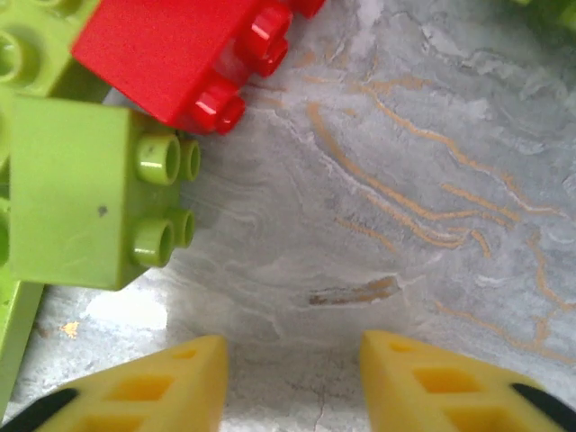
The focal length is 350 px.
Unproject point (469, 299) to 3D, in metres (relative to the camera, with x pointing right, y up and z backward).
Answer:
(0.048, -0.022, -0.094)

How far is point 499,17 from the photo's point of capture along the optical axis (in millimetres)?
84

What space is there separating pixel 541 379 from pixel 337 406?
2.26 inches

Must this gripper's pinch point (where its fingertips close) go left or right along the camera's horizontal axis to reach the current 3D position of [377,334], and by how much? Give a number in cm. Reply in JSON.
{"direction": "right", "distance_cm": 2.1}

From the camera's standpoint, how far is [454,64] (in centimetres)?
8.5

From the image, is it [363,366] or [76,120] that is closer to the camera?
[76,120]

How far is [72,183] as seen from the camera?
0.06m

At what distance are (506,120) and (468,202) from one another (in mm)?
22

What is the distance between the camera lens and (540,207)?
90 mm

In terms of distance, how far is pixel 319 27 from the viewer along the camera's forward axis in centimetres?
8.4

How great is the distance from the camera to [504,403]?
0.188 feet

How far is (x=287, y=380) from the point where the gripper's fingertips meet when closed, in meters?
0.01

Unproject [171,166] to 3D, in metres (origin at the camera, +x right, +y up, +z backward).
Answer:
(-0.022, 0.009, -0.065)

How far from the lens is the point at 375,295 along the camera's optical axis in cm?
9.3

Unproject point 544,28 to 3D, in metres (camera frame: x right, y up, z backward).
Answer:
(0.062, 0.045, -0.084)

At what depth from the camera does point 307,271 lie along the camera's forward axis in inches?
3.64

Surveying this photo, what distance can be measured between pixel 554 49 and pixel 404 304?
73 millimetres

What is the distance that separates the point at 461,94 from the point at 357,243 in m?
0.04

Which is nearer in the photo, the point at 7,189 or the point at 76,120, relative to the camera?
the point at 76,120

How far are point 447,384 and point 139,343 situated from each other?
0.253ft

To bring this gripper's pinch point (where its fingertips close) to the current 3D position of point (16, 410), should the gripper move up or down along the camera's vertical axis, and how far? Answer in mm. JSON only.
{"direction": "down", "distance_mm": 19}

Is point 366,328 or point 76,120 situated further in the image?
point 366,328

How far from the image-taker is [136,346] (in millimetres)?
95

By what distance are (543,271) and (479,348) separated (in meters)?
0.03

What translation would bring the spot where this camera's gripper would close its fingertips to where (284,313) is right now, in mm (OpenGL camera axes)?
(-2, 9, -1)
